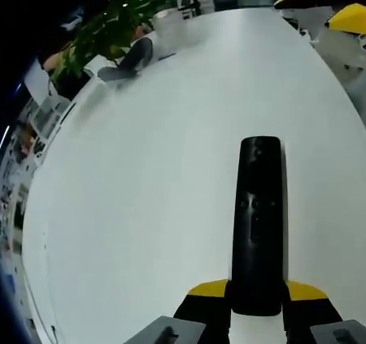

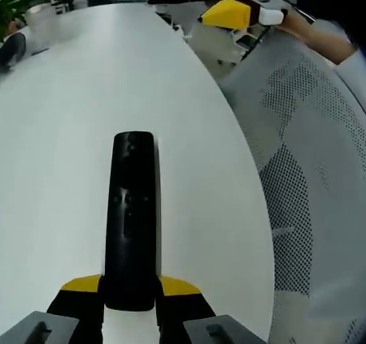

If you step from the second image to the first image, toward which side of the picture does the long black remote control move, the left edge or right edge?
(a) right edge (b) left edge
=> a
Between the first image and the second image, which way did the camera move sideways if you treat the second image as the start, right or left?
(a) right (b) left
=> b
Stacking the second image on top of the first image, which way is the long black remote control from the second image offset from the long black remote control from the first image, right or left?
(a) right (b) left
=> b
